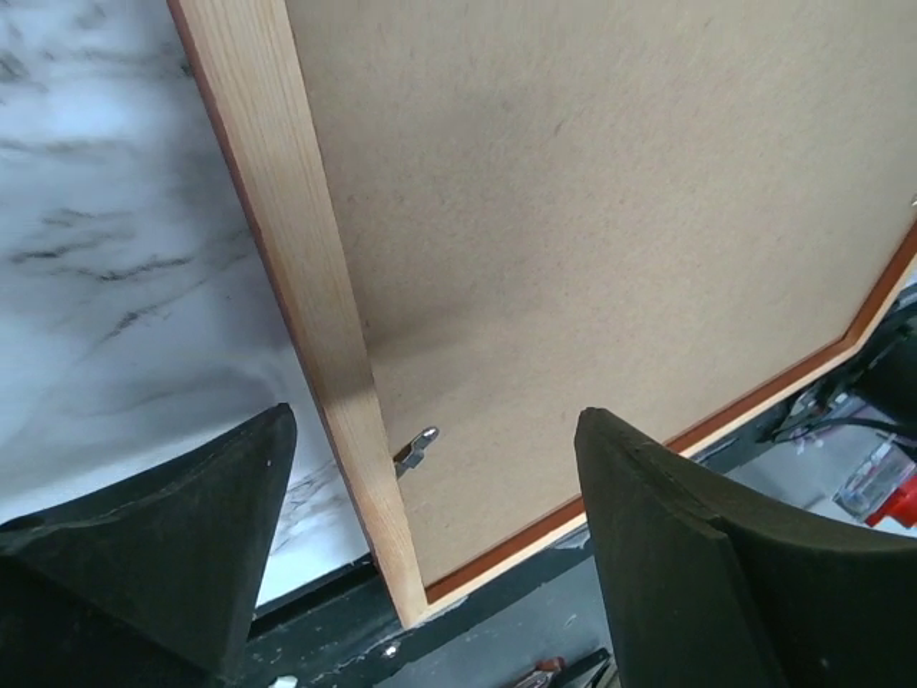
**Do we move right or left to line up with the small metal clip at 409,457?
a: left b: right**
a

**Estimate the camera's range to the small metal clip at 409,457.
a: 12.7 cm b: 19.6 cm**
b

